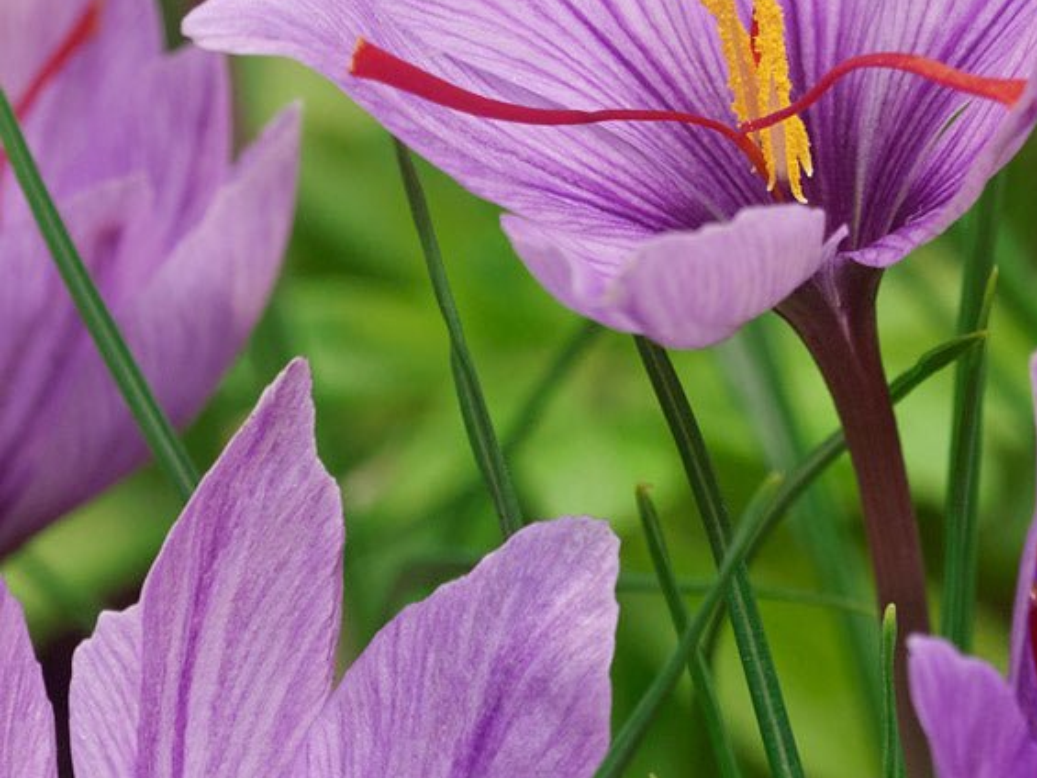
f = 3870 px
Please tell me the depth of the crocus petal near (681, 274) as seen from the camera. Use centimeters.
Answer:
24.3cm, roughly.
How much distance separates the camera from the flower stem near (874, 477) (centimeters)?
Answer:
It's roughly 27.0cm from the lens.
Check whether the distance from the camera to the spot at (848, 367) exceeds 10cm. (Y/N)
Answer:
Y
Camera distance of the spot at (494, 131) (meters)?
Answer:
Estimated at 0.276m.
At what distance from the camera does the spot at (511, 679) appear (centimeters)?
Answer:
The spot at (511, 679) sits about 26.0cm away.
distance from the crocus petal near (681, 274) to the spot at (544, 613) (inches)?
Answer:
It comes to 1.2in.
